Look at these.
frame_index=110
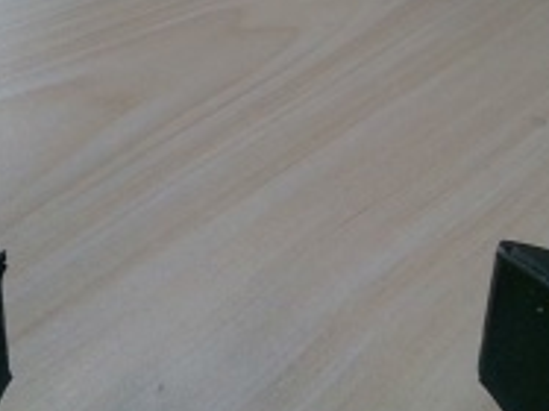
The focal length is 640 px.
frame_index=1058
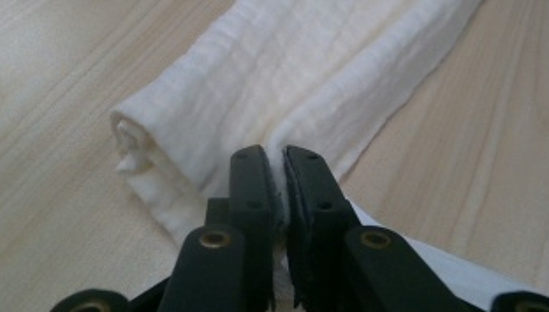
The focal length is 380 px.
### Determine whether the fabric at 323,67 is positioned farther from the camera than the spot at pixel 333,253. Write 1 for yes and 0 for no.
1

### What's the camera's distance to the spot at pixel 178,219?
~9.6 cm

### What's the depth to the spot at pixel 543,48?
~16.5 cm

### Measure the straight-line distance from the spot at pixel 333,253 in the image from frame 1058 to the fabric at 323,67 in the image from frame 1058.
~7.7 cm

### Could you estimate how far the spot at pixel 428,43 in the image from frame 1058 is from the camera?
~15.4 cm

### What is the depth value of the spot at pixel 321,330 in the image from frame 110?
~16.4 cm

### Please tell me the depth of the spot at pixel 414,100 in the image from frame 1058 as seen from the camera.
~14.5 cm

